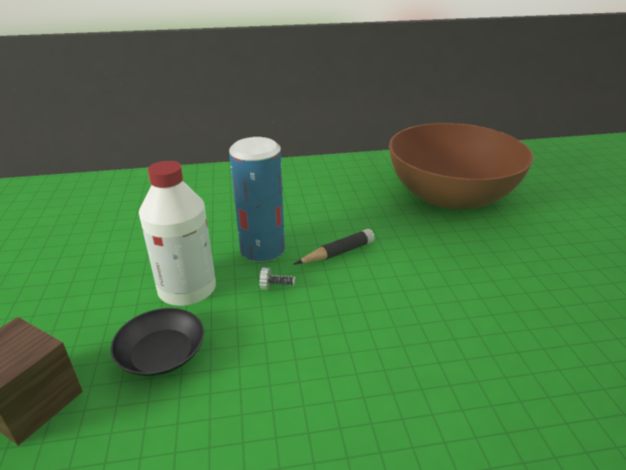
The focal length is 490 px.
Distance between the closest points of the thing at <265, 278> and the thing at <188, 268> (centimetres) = 5.1 cm
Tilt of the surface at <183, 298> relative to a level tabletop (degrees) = 90 degrees
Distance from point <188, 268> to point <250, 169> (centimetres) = 11.6 cm
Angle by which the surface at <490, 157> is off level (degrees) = 59 degrees
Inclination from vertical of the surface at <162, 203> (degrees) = 33 degrees
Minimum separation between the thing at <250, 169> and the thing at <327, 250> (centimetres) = 2.6 cm
